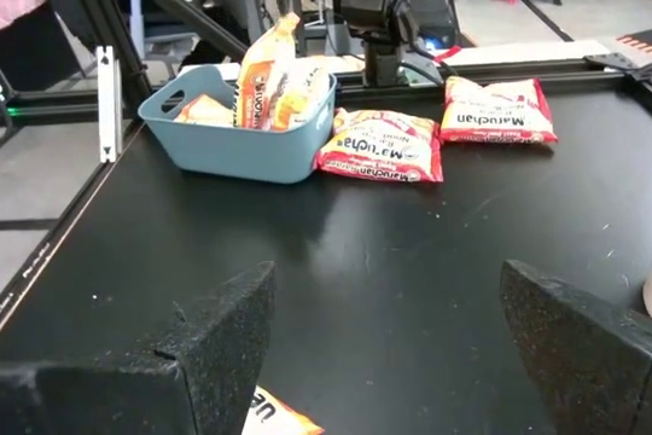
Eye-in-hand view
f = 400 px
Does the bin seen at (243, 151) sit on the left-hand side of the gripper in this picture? yes
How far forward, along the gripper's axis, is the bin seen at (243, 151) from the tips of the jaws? 12.3 inches
